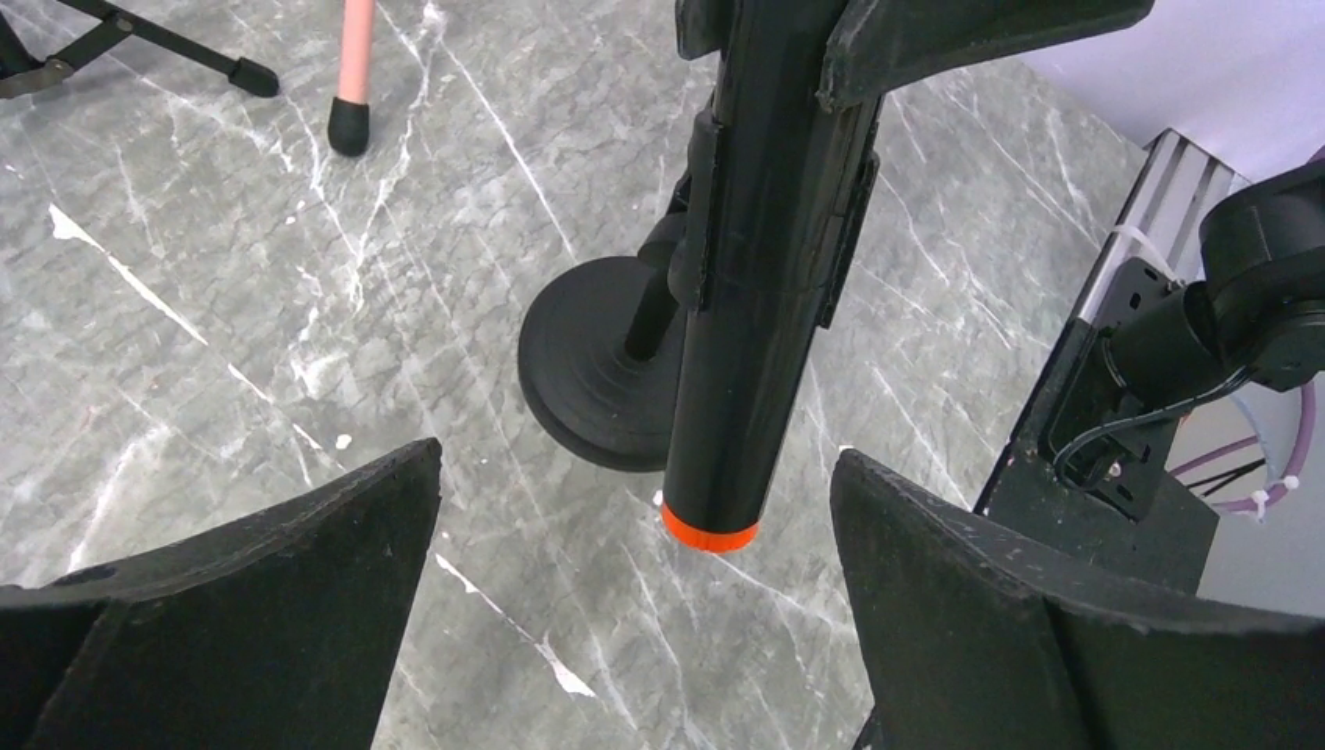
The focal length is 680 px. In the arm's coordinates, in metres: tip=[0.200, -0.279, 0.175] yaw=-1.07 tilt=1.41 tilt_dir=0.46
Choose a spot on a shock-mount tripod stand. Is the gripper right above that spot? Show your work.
Shock-mount tripod stand: at (113, 32)
Going straight down, the gripper lands at: (549, 602)
Error right in the image: about -0.227 m
Error up in the image: about 0.225 m
Image right, in the arm's axes = (cos(yaw), sin(yaw)) = (cos(-1.07), sin(-1.07)) = (0.480, -0.877)
Image up, in the arm's axes = (-sin(yaw), cos(yaw)) = (0.877, 0.480)
Move = error right * image right + error up * image up = -0.227 * (0.480, -0.877) + 0.225 * (0.877, 0.480) = (0.088, 0.307) m
Target = tip + move = (0.200, -0.279) + (0.088, 0.307) = (0.288, 0.028) m
Distance to move = sqrt(0.088^2 + 0.307^2) = 0.319 m
Lined up (within 0.02 m)? 0.319 >= 0.02, so no
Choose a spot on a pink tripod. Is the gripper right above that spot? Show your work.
Pink tripod: at (347, 125)
Going straight down, the gripper lands at: (549, 602)
Error right in the image: about -0.127 m
Error up in the image: about 0.221 m
Image right, in the arm's axes = (cos(yaw), sin(yaw)) = (cos(-1.07), sin(-1.07)) = (0.480, -0.877)
Image up, in the arm's axes = (-sin(yaw), cos(yaw)) = (0.877, 0.480)
Move = error right * image right + error up * image up = -0.127 * (0.480, -0.877) + 0.221 * (0.877, 0.480) = (0.133, 0.217) m
Target = tip + move = (0.200, -0.279) + (0.133, 0.217) = (0.333, -0.062) m
Distance to move = sqrt(0.133^2 + 0.217^2) = 0.255 m
Lined up (within 0.02 m)? 0.255 >= 0.02, so no
